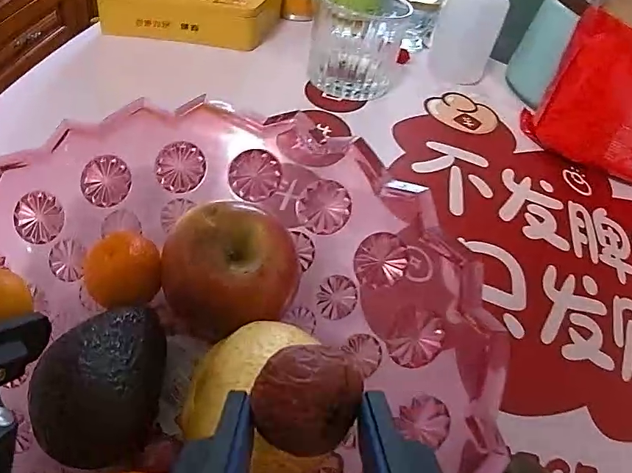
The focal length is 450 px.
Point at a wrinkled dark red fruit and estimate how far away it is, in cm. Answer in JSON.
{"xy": [304, 396], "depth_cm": 11.3}
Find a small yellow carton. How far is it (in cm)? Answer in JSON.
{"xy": [215, 8], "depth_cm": 36.1}
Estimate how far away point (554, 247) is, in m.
0.306
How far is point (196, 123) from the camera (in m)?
0.236
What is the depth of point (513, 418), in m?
0.230
